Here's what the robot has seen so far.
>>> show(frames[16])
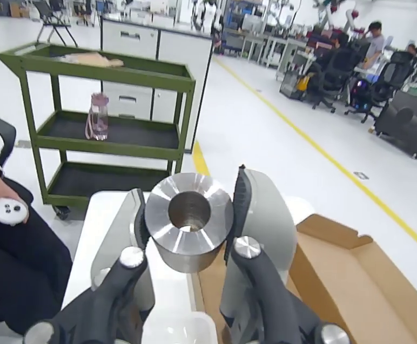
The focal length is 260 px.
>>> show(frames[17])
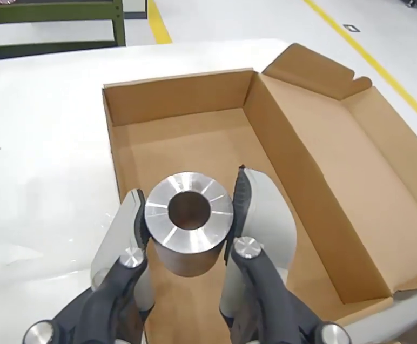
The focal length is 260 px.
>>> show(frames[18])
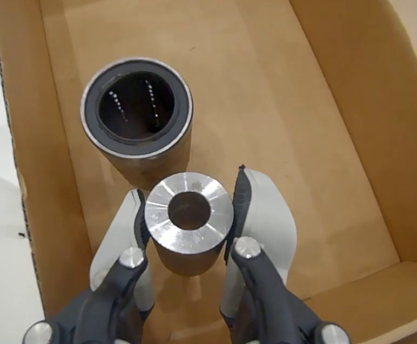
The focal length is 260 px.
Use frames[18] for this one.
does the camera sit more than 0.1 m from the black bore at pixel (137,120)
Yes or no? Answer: yes
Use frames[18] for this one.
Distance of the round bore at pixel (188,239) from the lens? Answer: 0.10 m
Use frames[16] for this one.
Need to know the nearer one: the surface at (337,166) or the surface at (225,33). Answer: the surface at (337,166)
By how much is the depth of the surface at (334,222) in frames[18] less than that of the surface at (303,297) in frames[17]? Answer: 0.09 m
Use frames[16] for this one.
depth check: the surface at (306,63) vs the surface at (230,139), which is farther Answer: the surface at (306,63)
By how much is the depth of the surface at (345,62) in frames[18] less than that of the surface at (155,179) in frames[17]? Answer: 0.14 m
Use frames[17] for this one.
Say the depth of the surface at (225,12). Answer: 1.87 m
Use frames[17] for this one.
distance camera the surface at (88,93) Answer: 0.40 m
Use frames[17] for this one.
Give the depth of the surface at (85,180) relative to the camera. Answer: 0.32 m
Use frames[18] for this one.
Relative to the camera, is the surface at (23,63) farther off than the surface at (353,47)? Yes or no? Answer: no
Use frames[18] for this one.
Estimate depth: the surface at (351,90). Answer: 0.18 m
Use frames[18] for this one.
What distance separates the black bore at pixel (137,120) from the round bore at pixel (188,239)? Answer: 0.08 m
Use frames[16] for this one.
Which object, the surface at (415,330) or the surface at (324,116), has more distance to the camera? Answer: the surface at (324,116)
